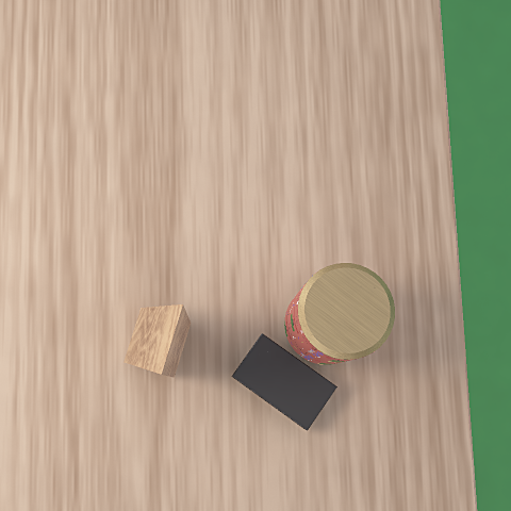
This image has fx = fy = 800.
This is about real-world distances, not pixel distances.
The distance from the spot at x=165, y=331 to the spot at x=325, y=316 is 10.8 cm.
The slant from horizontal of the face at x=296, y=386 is 0°.
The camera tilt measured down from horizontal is 80°.
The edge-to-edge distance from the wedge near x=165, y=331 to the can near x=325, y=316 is 7.7 cm.
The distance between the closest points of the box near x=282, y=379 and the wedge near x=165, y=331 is 4.4 cm.
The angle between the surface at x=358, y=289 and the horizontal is 0°.
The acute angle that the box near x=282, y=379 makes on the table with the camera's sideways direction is 35°.
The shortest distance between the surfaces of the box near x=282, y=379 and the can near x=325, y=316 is 0.4 cm.
